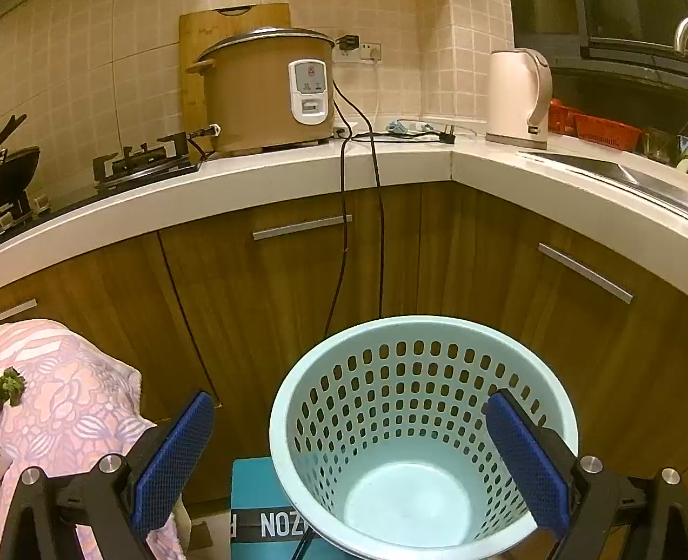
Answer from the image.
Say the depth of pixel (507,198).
385 millimeters

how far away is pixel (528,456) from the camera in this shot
71 millimeters

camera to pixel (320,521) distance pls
172 millimeters

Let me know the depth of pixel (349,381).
359 millimeters

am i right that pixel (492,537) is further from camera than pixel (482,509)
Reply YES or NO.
NO

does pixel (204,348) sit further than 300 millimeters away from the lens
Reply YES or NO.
YES

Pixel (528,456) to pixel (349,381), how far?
299 millimeters

